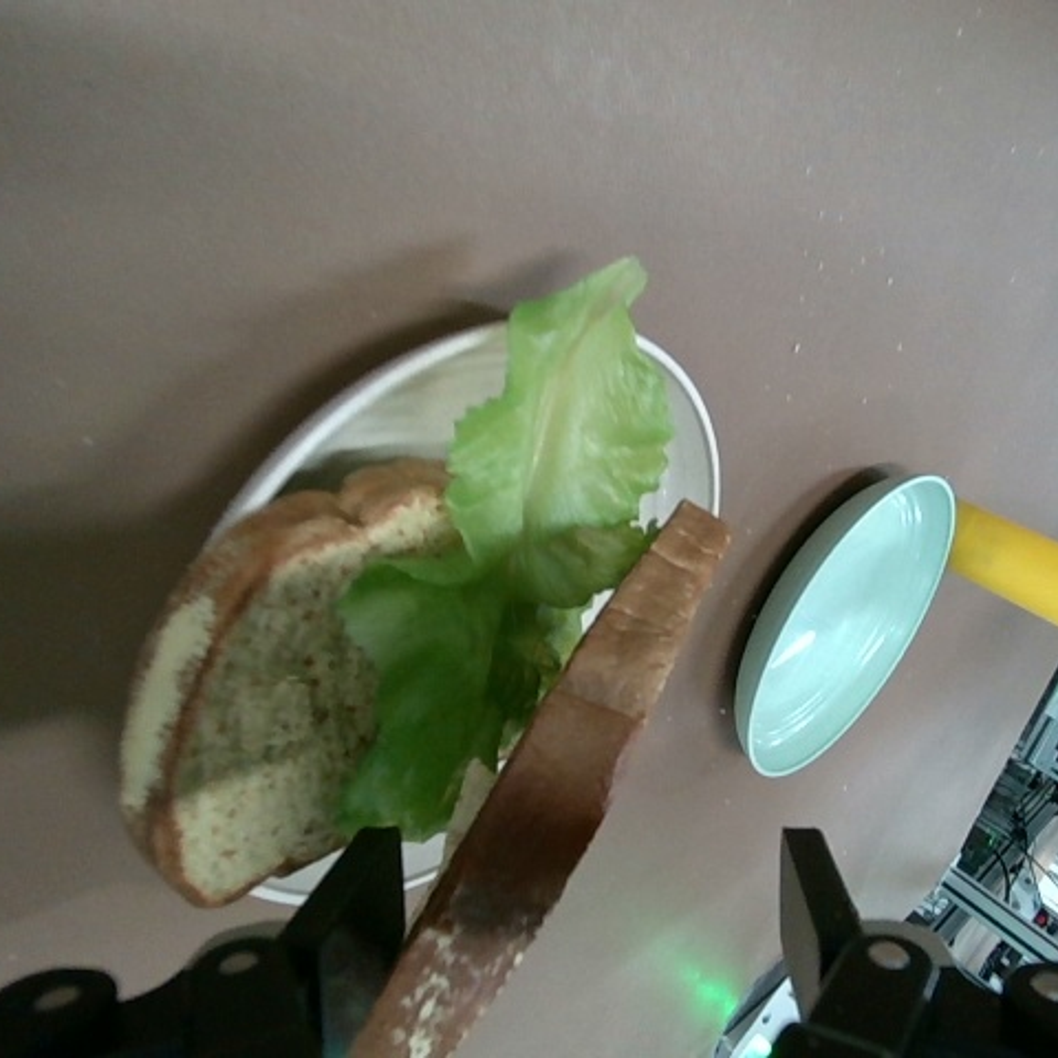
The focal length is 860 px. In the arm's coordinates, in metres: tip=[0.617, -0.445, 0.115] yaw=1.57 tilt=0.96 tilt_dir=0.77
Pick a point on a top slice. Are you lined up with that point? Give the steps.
Top slice: at (560, 772)
Spot straight below the gripper: (381, 657)
Offset right in the image ≈ -0.001 m
Offset up in the image ≈ 0.027 m (measured parallel to the ground, though from here the point appears below the landing spot)
Image right, in the arm's axes = (cos(yaw), sin(yaw)) = (cos(1.57), sin(1.57)) = (0.001, 1.000)
Image up, in the arm's axes = (-sin(yaw), cos(yaw)) = (-1.000, 0.001)
Move = offset right × image right + offset up × image up = -0.001 × (0.001, 1.000) + 0.027 × (-1.000, 0.001) = (-0.027, -0.001) m
Target = tip + move = (0.617, -0.445) + (-0.027, -0.001) = (0.590, -0.446) m
Length of the move = √((-0.027)² + (-0.001)²) = 0.027 m
Lined up (within 0.02 m)? 0.027 ≥ 0.02, so no
